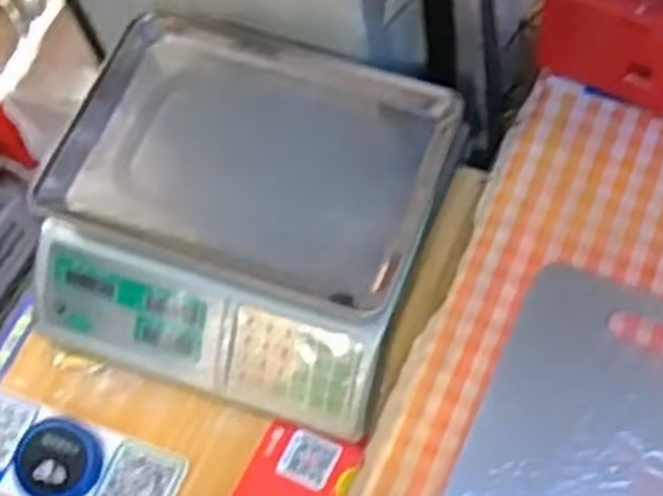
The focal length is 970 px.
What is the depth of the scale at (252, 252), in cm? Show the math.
Opposite edges: (39, 175), (415, 299)
Actual size ≈ 37.4 cm
Size in the image = √((415 − 39)² + (299 − 175)²) = 396 px
Distance = focal length × actual size ÷ size in the image = 970 × 37.4 ÷ 396 = 91.6 cm
